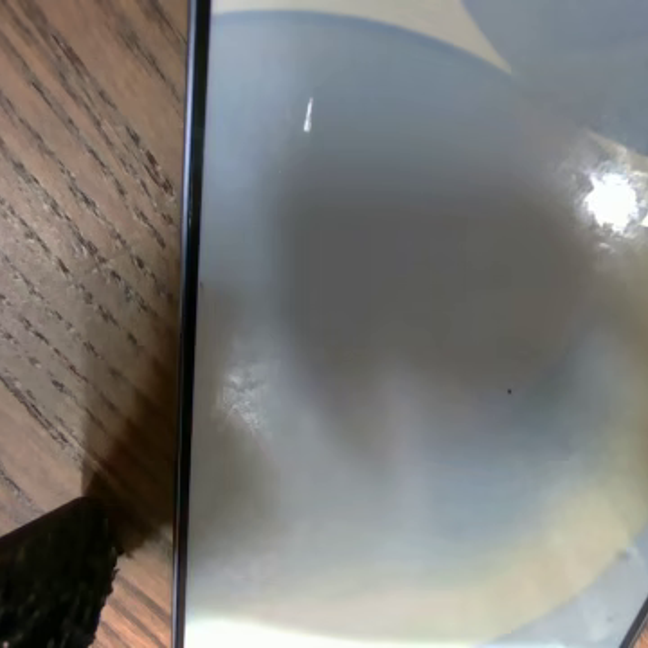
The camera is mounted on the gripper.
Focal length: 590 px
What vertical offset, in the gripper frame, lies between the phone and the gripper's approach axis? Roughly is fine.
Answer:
Moving 2 in up aligns it.
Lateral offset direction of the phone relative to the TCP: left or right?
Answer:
Right!
